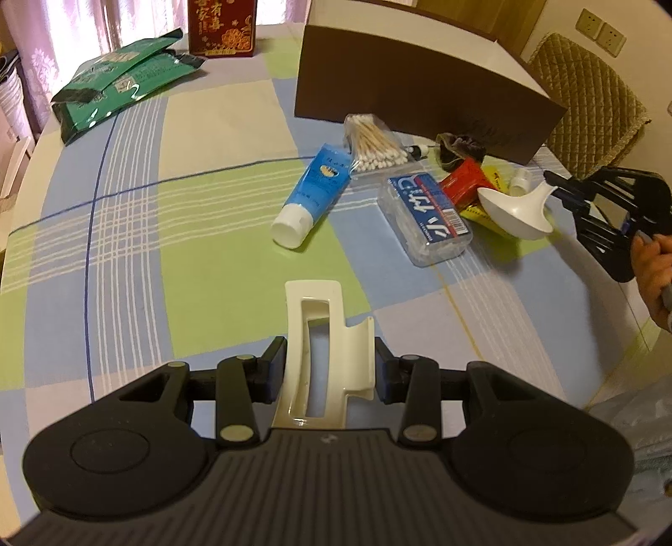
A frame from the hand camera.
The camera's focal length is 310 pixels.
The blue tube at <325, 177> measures 3.2 centimetres across.
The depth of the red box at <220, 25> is 34.6 centimetres.
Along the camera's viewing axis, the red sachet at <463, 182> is 27.2 centimetres out.
